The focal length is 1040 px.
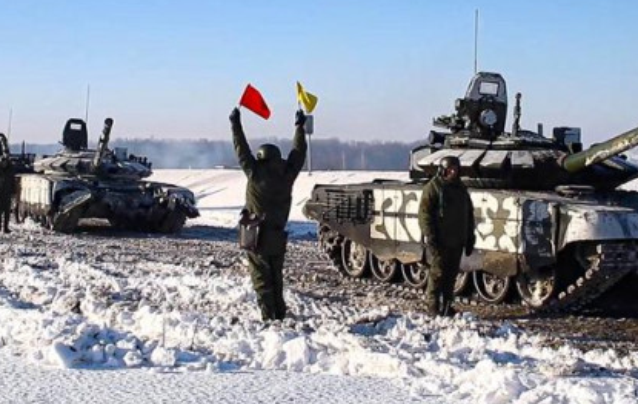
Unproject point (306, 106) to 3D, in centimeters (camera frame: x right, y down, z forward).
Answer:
(-29, -229, 2489)

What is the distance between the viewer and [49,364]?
268 inches

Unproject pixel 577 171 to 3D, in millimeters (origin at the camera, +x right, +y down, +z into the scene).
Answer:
(3201, -380, 12780)

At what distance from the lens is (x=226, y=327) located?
27.4 feet

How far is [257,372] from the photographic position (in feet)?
22.0

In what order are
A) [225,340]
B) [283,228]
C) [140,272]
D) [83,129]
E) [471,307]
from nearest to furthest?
[225,340]
[283,228]
[471,307]
[140,272]
[83,129]

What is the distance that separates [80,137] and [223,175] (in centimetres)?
2757

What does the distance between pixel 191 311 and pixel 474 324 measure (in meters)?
2.67

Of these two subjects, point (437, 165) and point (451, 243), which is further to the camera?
point (437, 165)

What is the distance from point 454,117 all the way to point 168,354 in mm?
8622

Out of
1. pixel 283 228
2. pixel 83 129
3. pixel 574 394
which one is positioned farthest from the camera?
pixel 83 129

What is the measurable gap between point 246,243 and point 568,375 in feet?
10.9

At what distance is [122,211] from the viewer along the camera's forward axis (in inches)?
899

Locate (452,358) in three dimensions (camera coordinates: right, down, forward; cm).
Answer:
(94, 109, 728)

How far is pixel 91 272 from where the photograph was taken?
45.1 feet

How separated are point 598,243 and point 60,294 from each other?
570cm

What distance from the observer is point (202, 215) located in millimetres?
32835

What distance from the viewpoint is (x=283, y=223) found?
9303mm

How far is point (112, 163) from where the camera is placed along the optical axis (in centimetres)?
2437

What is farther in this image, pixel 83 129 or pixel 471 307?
pixel 83 129

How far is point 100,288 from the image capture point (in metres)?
12.2

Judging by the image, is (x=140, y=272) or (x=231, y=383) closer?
(x=231, y=383)

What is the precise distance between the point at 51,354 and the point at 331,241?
919 cm
